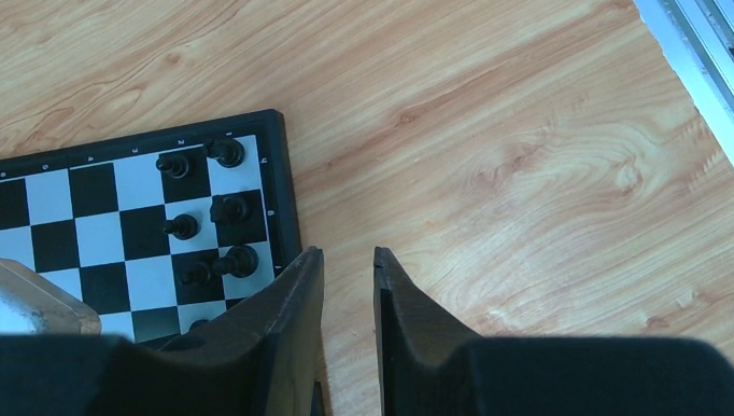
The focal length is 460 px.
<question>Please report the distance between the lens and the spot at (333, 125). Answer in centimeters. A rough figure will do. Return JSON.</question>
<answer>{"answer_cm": 29}</answer>
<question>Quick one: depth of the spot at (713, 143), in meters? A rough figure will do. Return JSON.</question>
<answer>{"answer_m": 0.26}</answer>
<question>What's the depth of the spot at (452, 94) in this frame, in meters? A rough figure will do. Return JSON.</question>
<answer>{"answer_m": 0.28}</answer>
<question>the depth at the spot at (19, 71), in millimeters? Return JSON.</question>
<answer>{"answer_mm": 318}</answer>
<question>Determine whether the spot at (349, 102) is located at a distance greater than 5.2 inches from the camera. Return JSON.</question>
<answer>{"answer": true}</answer>
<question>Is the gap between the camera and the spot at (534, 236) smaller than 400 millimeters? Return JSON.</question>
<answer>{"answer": true}</answer>
